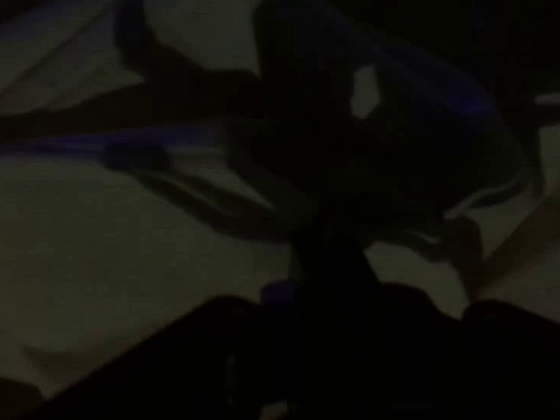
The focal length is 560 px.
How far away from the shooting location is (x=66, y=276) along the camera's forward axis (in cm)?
17.4

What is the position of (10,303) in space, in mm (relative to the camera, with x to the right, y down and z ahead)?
(-88, 31, 177)

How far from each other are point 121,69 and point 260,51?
4.0 cm

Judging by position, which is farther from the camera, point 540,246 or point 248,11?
point 540,246

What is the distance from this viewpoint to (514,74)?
0.552 ft

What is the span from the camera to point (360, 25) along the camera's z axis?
6.12 inches

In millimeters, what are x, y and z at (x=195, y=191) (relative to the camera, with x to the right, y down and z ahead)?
(-25, -5, 166)

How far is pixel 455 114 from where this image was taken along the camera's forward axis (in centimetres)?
16.5

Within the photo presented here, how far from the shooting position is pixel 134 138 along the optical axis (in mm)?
159

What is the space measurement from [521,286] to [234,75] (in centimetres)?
11.5

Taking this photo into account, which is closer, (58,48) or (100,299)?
(58,48)

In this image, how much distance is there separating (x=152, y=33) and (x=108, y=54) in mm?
14

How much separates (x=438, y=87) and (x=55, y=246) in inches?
4.85

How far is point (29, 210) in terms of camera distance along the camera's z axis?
6.56 inches

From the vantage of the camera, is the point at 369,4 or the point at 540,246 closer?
the point at 369,4

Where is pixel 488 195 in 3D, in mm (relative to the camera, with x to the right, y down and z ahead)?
(62, -4, 178)

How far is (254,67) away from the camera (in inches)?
6.29

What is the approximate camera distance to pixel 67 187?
0.16 meters

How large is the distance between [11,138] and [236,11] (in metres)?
0.07

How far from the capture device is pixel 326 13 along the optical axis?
6.03 inches
